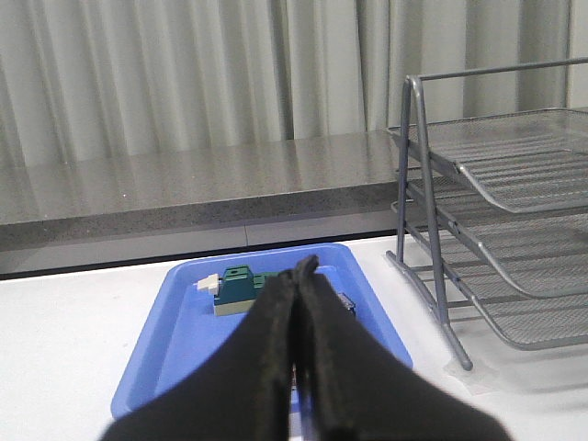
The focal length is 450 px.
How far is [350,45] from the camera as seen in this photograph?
124.0cm

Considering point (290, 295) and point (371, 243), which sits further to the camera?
point (371, 243)

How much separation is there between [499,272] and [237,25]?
42.44 inches

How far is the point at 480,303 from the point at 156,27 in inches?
43.85

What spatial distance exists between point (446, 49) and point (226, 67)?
61.2 cm

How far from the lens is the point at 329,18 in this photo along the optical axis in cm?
121.1

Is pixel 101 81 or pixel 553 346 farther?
pixel 101 81

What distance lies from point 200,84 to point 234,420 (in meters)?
1.303

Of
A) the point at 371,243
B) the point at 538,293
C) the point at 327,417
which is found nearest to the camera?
the point at 327,417

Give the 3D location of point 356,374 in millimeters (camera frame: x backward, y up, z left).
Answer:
(-70, -27, -10)

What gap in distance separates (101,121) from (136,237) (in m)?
0.693

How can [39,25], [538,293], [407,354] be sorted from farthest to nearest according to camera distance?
[39,25] → [407,354] → [538,293]

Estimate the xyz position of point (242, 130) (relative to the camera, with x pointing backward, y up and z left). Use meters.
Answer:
(-1.312, 0.201, 0.153)

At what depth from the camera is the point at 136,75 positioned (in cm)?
126.9

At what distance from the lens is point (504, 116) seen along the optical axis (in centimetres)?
67.6

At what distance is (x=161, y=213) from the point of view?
73.9 centimetres

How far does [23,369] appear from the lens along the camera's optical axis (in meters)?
0.505

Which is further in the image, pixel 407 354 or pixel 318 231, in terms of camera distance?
pixel 318 231

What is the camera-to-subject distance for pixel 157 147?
133.9 cm

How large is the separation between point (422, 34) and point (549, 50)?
0.362m

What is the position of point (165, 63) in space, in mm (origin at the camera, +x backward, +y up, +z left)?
(-1231, 370, 350)

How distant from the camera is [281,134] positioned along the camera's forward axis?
1300 mm

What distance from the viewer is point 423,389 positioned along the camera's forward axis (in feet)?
0.218
